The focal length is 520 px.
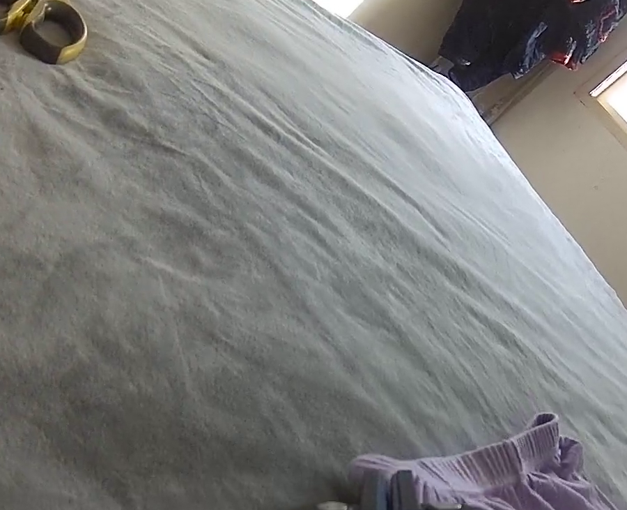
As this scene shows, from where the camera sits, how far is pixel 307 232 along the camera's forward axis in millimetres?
298

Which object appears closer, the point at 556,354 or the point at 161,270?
the point at 161,270

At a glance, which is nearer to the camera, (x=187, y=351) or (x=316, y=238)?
(x=187, y=351)

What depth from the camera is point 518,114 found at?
2.396 meters

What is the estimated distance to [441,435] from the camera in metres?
0.241

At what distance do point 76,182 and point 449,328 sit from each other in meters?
0.249

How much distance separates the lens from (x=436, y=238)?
17.30 inches

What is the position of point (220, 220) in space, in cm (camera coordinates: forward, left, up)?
(24.7, 4.4, 1.7)

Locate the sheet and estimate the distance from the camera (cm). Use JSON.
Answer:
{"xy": [181, 215], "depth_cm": 23.1}

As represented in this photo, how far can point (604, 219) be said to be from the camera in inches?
85.98

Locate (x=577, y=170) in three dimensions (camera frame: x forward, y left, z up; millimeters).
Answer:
(2253, -1232, 449)

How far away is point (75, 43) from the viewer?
26.7 cm

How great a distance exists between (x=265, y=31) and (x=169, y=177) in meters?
0.394

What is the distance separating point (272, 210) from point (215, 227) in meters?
0.054

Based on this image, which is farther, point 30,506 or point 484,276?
point 484,276

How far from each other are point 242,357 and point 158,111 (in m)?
0.165

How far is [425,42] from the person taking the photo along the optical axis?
2.172 meters

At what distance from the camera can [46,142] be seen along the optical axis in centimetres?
20.6

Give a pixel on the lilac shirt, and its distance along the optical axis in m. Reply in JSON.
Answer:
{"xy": [501, 481], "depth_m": 0.232}
